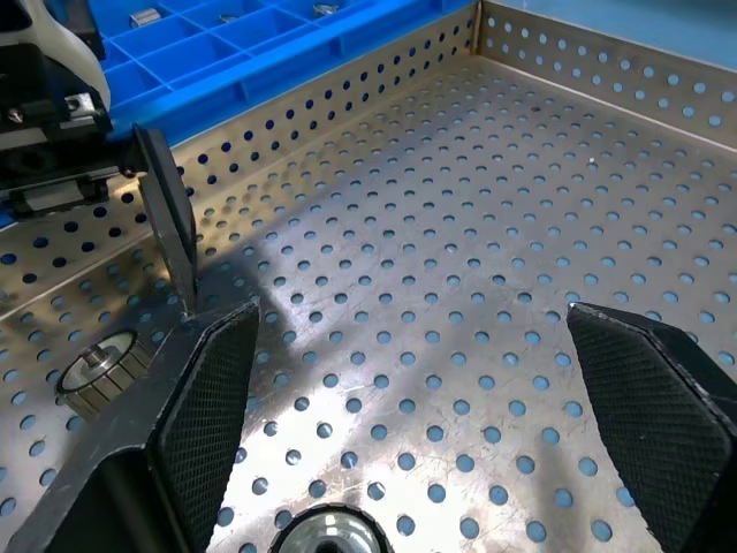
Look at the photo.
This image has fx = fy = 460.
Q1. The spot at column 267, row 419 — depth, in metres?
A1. 0.186

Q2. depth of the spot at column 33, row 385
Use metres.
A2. 0.200

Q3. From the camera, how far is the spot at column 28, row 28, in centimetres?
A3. 13.4

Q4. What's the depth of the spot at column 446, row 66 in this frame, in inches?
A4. 13.8

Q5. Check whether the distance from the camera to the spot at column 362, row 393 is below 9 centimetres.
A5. No.

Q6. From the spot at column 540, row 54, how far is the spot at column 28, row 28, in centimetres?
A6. 31.0

